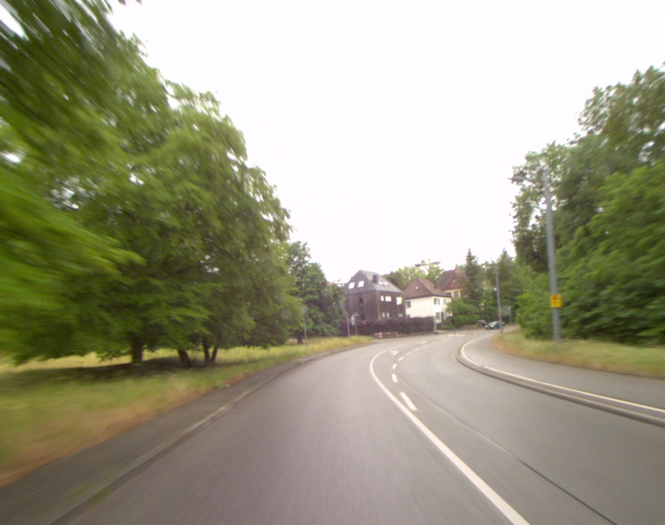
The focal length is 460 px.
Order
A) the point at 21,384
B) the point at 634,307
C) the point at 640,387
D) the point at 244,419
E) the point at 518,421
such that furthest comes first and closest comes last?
the point at 634,307 → the point at 21,384 → the point at 640,387 → the point at 244,419 → the point at 518,421

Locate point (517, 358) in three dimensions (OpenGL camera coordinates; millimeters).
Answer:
(9274, -4846, -22522)

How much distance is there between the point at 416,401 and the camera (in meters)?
11.2

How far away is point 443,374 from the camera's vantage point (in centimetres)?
1826

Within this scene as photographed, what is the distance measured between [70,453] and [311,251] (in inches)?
2151

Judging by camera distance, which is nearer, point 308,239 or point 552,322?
point 552,322

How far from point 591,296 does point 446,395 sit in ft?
42.8

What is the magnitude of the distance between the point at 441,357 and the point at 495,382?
13889 mm

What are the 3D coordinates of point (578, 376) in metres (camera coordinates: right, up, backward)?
(7.72, -3.59, -13.98)

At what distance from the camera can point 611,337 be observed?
20.1m

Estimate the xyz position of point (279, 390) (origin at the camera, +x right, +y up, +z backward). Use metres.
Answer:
(-1.69, -4.07, -14.13)

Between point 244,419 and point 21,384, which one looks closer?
point 244,419

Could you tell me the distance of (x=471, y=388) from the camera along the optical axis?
13.5 metres

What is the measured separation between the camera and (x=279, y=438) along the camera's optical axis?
739 centimetres

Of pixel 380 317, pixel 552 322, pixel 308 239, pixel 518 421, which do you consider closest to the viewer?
pixel 518 421

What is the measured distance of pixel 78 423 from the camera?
6750mm

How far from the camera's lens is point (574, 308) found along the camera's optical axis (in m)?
21.7

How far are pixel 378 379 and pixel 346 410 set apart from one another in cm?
712

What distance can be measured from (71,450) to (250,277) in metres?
11.7

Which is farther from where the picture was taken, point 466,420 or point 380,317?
point 380,317

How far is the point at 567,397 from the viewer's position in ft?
34.9

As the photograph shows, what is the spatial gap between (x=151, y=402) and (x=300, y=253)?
47403 mm

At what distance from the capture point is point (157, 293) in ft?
50.8
